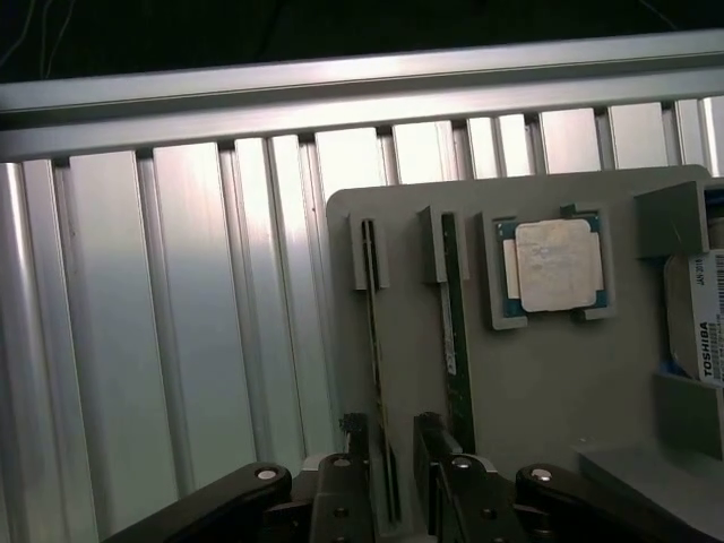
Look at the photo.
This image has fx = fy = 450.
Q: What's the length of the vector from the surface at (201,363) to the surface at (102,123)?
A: Roughly 5.1in in a straight line.
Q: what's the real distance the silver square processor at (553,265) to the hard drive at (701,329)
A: ~2.9in
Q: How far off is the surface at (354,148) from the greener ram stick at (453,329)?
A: Best guess: 4.1in.
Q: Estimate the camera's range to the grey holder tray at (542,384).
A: The grey holder tray at (542,384) sits about 8.9in away.
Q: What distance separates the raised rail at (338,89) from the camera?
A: 9.0in from the camera.
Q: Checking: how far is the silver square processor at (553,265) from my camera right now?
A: That's 8.4in.
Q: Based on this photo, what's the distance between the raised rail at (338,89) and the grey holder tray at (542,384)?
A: They're about 7.2in apart.
